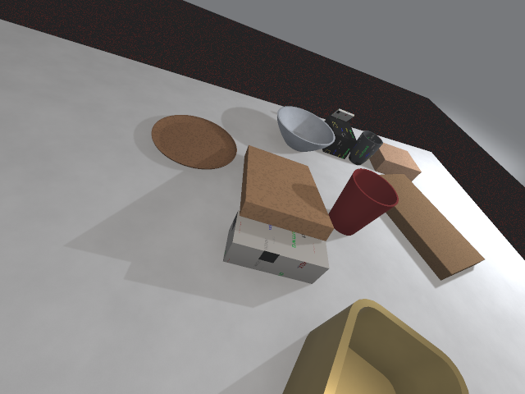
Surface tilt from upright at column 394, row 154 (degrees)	90
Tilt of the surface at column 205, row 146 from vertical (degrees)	90
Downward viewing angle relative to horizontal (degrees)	42
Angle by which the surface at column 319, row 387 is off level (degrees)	90
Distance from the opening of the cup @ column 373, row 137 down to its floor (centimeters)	6
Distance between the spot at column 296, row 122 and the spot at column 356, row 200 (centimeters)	30
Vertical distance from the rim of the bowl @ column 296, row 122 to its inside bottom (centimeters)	4
